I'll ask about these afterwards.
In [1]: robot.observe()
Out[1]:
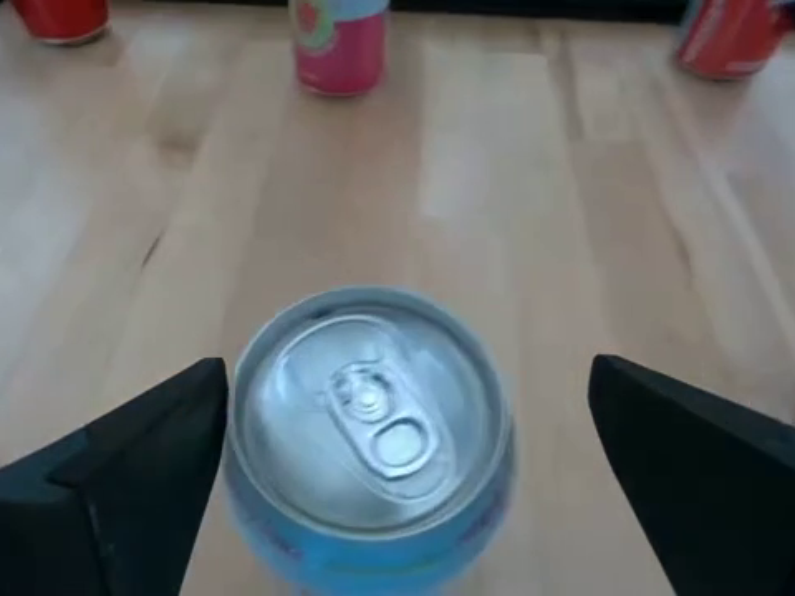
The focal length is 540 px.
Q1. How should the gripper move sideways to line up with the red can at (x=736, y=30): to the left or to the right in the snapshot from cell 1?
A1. right

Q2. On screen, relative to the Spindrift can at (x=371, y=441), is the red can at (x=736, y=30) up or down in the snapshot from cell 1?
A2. up

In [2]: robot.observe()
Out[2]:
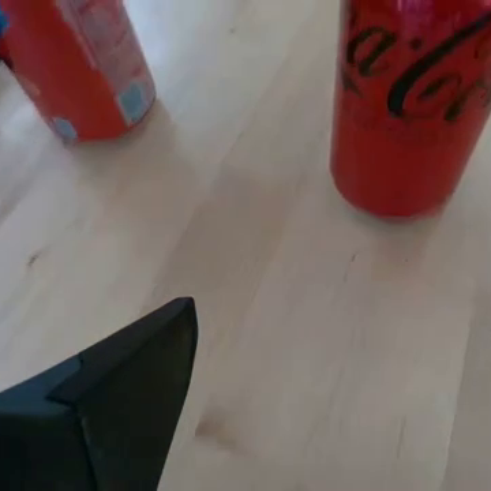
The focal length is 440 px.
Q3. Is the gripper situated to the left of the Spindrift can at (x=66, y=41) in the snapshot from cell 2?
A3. no

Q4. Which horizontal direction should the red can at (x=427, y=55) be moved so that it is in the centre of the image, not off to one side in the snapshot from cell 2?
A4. left

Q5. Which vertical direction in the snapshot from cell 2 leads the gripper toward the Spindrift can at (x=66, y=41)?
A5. up

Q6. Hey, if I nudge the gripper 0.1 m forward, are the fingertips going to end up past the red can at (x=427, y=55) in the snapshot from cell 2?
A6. yes

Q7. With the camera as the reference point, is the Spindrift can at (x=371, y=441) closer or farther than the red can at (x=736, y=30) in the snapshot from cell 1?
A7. closer

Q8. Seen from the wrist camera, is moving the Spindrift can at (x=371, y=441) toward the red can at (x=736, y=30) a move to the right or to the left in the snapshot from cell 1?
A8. right

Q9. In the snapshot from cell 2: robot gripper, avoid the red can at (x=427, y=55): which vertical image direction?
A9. down

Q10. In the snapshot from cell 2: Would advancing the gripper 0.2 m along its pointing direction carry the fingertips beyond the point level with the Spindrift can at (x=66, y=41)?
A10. yes

